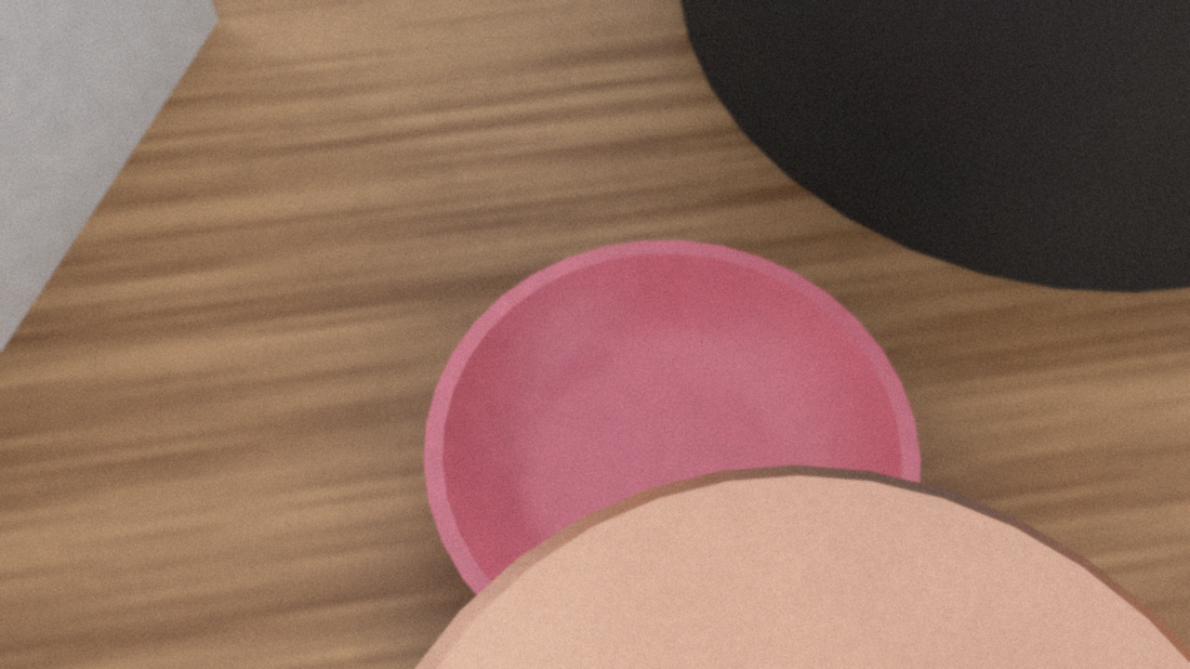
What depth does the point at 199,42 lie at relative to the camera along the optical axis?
28.3cm

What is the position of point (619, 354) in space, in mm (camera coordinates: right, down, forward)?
(4, 4, 238)

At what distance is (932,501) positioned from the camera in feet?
0.373

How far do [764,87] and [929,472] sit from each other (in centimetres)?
8.0

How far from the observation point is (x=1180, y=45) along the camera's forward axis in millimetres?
193

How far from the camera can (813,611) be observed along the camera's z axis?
0.356ft

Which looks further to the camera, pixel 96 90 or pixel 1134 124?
pixel 96 90

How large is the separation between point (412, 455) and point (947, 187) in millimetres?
108

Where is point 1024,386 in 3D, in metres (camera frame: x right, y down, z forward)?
(0.079, 0.010, 0.240)

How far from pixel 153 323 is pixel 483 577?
0.293ft

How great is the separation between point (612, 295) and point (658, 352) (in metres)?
0.014

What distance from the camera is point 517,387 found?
0.756 feet

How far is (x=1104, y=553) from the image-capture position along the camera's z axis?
0.224m

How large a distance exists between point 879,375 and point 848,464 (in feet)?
0.052

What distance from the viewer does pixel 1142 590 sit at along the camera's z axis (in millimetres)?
220

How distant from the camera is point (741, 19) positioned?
24.9cm

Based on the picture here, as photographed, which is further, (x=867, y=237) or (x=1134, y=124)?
(x=867, y=237)

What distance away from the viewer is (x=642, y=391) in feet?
0.772

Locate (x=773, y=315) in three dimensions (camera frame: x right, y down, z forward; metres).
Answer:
(0.032, -0.003, 0.234)

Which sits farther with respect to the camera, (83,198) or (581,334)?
(83,198)

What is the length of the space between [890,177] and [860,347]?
0.124 feet

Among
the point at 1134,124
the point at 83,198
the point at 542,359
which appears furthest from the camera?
the point at 83,198

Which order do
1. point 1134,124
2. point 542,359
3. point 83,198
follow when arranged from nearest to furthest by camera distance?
point 1134,124 → point 542,359 → point 83,198
